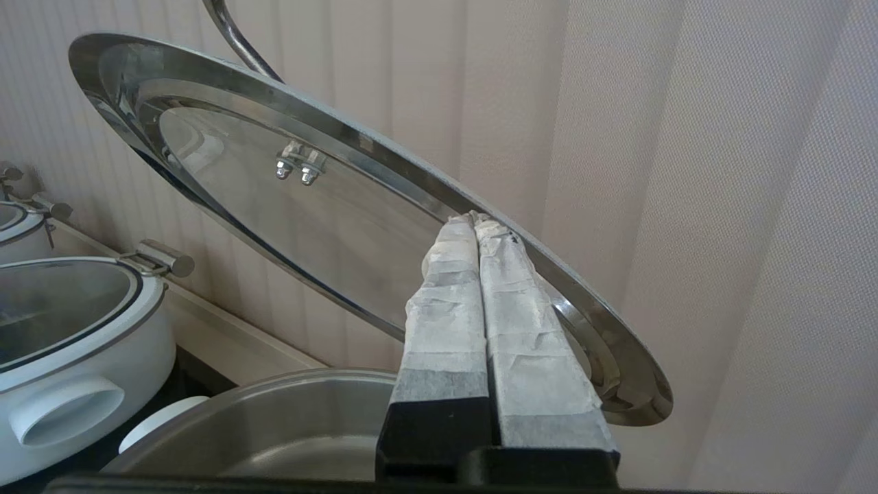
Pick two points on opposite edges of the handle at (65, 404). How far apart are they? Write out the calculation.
Actual size ≈ 5.5 cm
Edges: (56, 383), (78, 435)
Size in pixels = √((78 - 56)² + (435 - 383)²) = 56 px
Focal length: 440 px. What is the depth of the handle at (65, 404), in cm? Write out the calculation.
Distance from the camera = focal length × actual size / size in pixels = 440 × 5.5 / 56 = 43.2 cm
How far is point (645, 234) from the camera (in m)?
0.30
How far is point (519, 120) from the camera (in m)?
0.33
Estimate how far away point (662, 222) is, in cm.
29.6
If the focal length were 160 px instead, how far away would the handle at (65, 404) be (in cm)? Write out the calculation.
Distance from the camera = focal length × actual size / size in pixels = 160 × 5.5 / 56 = 15.7 cm
